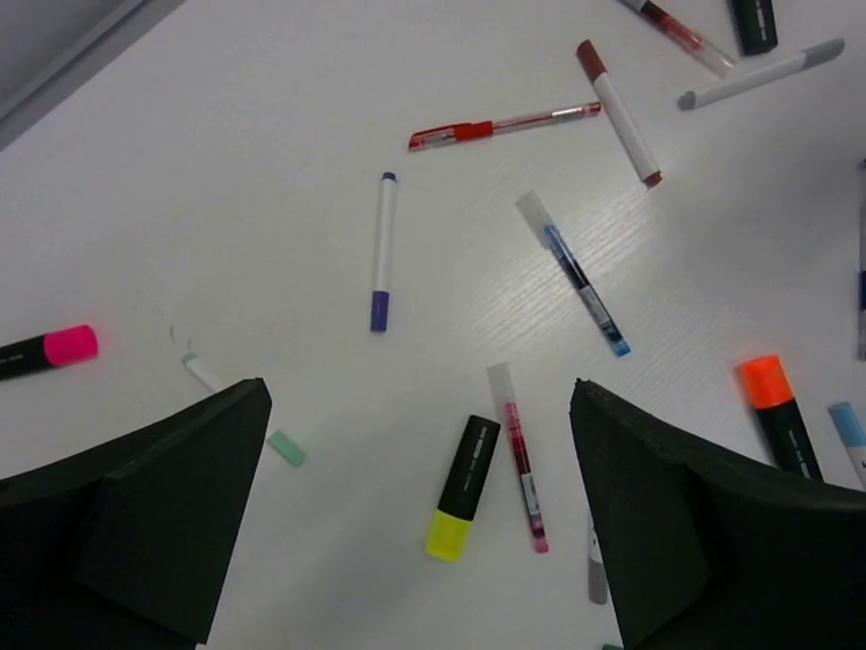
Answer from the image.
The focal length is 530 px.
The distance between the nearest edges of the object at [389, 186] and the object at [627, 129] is 17 cm.
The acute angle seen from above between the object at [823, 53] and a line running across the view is 19 deg.
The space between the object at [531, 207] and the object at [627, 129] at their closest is 7 cm.
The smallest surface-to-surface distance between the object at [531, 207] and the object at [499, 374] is 7 cm.
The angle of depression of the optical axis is 84 deg.
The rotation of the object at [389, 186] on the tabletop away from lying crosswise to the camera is 87 deg.
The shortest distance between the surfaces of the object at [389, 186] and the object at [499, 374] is 8 cm.
